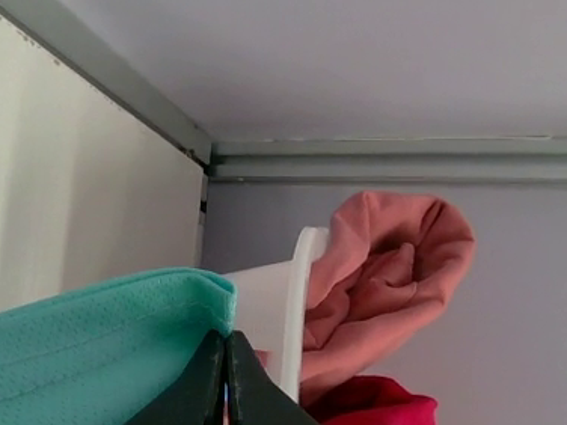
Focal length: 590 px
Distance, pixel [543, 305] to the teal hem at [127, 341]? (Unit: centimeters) Roughly 37.2 cm in a straight line.
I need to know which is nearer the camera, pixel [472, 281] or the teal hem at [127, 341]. The teal hem at [127, 341] sits closer.
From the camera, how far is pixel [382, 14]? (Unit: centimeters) Approximately 25.9 cm.
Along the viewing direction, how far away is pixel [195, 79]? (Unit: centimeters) It's about 34.8 cm away.
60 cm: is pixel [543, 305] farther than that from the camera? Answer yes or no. no
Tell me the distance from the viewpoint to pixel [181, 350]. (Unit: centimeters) It's roughly 14.4 cm from the lens.
